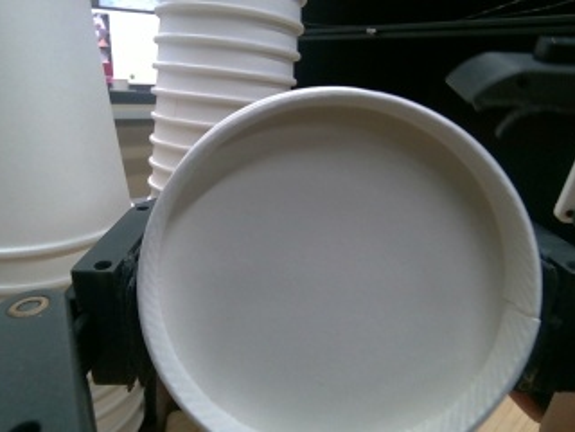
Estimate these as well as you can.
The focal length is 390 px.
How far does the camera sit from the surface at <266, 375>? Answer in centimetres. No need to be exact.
Approx. 8 cm.
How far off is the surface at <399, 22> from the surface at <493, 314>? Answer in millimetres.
Approx. 1277 mm.
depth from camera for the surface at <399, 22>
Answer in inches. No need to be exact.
Approx. 46 in.
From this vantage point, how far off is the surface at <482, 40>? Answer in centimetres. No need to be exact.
Approx. 102 cm.
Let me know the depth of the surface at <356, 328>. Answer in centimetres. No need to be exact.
Approx. 8 cm.
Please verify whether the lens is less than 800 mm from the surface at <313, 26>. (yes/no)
No.
